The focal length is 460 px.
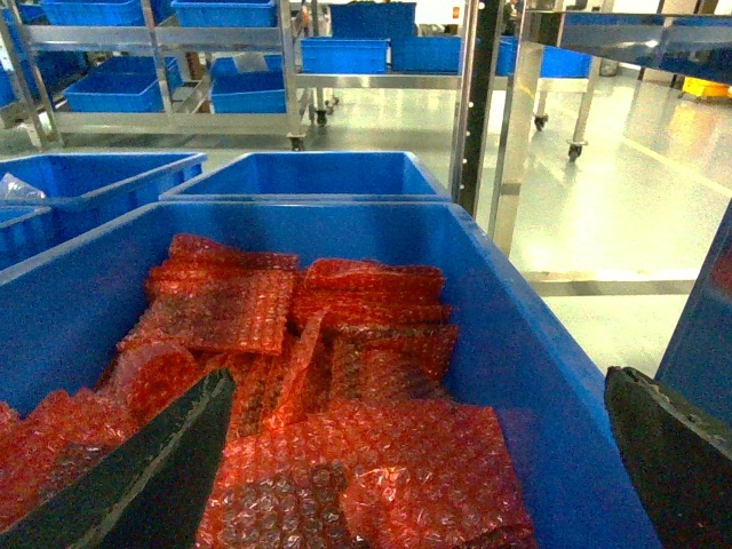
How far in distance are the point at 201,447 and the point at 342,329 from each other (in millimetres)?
321

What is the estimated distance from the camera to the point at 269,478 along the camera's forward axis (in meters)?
0.24

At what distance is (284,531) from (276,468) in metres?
0.04

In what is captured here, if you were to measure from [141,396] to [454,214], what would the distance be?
1.070 ft

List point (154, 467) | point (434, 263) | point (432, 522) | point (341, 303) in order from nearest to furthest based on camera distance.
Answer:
point (154, 467)
point (432, 522)
point (341, 303)
point (434, 263)

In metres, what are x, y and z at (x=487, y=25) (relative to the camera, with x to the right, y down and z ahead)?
(0.170, -0.387, 0.680)

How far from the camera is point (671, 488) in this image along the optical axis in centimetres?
8.1

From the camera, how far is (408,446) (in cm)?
24.9

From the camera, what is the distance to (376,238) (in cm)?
52.5

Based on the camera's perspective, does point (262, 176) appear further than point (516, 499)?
Yes

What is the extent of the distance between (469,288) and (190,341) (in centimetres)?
22.6

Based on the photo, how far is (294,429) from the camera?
0.878 ft

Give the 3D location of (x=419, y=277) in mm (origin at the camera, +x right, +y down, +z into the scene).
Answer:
(44, -8, 441)

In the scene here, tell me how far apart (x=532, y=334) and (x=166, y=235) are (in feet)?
1.34

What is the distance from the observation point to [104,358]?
38.3 cm

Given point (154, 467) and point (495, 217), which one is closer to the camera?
point (154, 467)

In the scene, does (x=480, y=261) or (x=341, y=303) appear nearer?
(x=480, y=261)

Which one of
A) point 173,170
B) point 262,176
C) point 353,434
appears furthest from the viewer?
point 262,176

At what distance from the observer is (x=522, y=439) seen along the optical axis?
0.791 ft

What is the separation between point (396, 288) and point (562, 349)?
0.779ft

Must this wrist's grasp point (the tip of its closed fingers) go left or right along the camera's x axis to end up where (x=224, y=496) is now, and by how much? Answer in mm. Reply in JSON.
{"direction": "left", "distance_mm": 82}

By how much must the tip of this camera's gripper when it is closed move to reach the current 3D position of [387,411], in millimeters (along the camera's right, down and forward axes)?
(-1, 53, 177)

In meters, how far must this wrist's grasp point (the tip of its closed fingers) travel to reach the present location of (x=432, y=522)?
0.14

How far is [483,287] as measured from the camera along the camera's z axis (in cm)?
33.7

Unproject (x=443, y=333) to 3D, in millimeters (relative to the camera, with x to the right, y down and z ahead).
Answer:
(64, 43, 421)

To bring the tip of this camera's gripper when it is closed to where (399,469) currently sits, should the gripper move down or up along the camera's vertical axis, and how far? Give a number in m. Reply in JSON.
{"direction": "down", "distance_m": 0.069}

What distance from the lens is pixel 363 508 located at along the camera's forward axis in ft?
0.71
